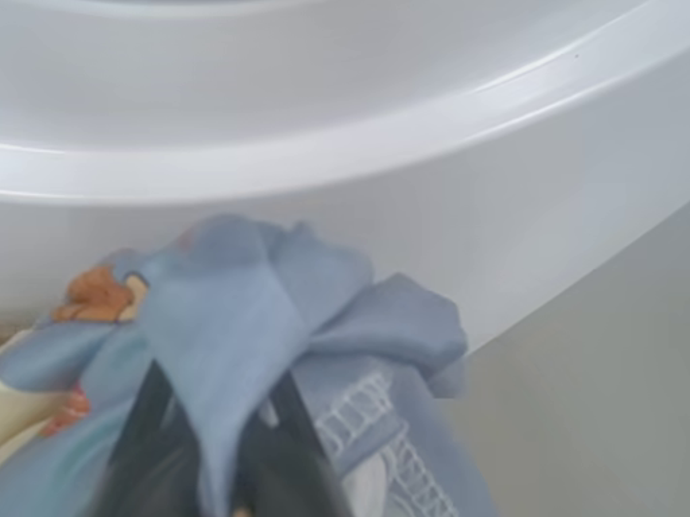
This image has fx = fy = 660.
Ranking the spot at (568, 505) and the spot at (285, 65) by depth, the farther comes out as the spot at (568, 505).
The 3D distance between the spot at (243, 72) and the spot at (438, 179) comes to 0.095 meters.
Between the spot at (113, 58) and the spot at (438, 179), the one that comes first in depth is the spot at (113, 58).
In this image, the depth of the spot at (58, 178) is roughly 0.225 meters.
